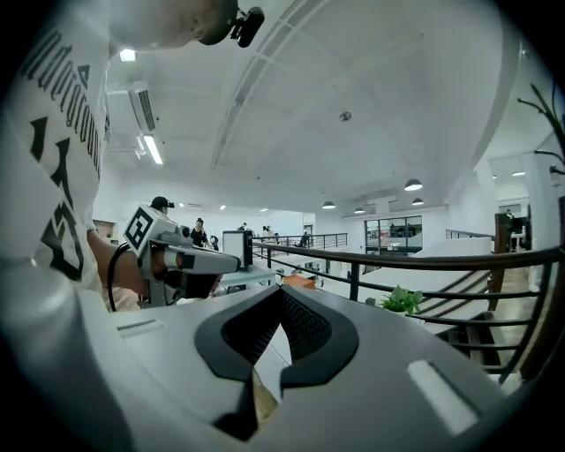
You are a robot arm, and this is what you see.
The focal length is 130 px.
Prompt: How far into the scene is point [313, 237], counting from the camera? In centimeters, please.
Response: I'd estimate 646.6 centimeters.

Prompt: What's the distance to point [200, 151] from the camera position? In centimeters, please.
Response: Around 310.1 centimeters.

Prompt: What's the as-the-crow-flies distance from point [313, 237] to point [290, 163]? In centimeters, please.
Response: Around 374.1 centimeters, point to point.

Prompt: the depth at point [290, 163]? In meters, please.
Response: 4.382 meters.

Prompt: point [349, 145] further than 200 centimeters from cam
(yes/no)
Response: yes

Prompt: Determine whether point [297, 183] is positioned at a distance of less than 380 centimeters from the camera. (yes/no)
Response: no

